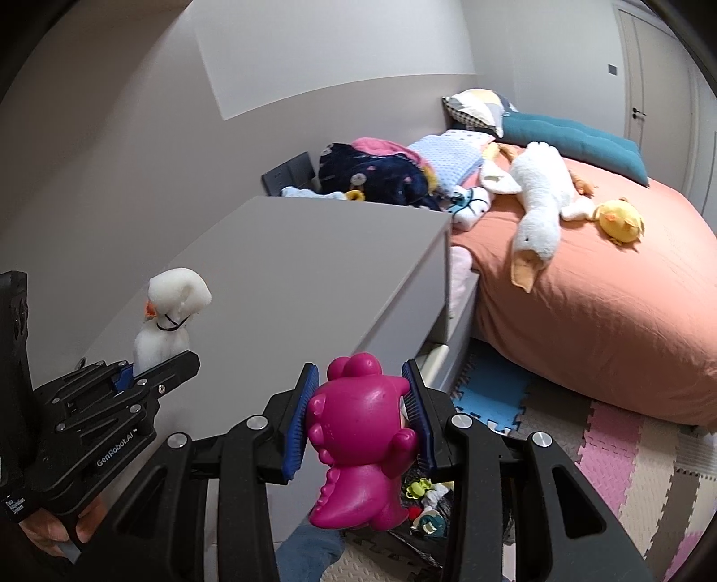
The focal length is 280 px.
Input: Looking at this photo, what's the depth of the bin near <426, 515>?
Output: approx. 60.4 cm
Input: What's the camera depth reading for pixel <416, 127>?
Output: approx. 117.1 cm
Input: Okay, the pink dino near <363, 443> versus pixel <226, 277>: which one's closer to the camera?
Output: the pink dino near <363, 443>
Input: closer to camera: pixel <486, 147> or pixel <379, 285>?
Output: pixel <379, 285>
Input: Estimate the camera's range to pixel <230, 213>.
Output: approx. 57.8 cm
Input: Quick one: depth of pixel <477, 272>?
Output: approx. 72.5 cm
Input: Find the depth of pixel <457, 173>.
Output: approx. 79.9 cm
